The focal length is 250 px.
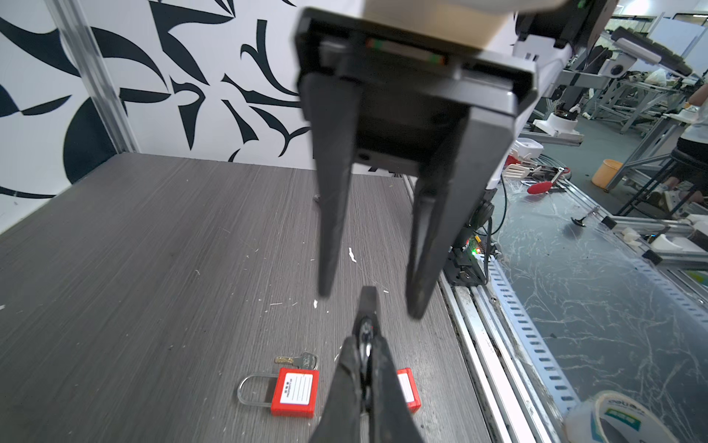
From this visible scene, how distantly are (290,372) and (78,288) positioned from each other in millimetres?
324

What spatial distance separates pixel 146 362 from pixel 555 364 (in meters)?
0.532

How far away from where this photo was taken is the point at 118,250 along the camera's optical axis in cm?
39.7

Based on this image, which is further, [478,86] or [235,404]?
[235,404]

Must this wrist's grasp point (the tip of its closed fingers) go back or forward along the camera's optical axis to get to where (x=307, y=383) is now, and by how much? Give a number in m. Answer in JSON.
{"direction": "forward", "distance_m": 0.184}

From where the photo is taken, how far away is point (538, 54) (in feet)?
1.070

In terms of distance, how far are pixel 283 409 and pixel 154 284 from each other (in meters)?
0.263

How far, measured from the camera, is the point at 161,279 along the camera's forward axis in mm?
369

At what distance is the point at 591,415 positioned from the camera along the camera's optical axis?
0.266m

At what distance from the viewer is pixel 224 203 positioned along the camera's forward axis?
0.515 meters

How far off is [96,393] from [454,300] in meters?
0.463

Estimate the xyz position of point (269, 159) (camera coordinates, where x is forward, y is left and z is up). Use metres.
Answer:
(0.713, 0.272, 0.140)

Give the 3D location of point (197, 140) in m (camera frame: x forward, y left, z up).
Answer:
(0.664, 0.447, 0.179)

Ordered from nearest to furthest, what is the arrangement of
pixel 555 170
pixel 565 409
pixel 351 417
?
pixel 351 417 → pixel 565 409 → pixel 555 170

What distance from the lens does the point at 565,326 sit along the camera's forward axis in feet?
1.317

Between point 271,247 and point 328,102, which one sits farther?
point 271,247

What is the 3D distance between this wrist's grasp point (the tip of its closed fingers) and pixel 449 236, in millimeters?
54

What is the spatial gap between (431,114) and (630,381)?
1.636 ft

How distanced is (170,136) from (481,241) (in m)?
0.810

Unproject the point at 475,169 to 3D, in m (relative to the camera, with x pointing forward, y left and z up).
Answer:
(0.094, -0.043, 0.015)

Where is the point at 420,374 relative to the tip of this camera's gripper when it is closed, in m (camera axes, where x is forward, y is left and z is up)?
(0.228, -0.075, -0.147)

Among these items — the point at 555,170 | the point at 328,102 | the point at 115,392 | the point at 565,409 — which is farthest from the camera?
the point at 555,170

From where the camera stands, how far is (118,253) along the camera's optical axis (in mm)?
392

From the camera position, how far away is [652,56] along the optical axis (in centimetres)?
47.8

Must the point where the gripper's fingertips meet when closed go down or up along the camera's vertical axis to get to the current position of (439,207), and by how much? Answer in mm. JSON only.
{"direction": "up", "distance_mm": 52}

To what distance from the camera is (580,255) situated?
1.776ft
